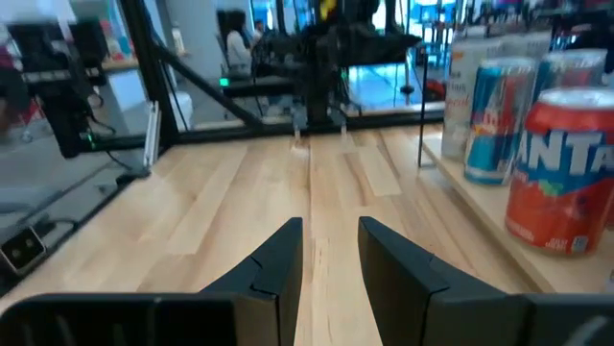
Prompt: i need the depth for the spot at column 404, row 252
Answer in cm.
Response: Roughly 7.6 cm

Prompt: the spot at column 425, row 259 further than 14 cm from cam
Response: Nope

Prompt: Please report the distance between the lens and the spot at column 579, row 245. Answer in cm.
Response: Roughly 24.0 cm

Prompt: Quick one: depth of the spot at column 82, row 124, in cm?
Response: Roughly 75.5 cm

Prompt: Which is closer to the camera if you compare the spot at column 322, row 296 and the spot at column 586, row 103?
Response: The spot at column 586, row 103

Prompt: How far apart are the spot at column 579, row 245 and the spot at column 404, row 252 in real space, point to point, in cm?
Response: Roughly 25.4 cm

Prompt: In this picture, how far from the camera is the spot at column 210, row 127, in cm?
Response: Roughly 81.1 cm

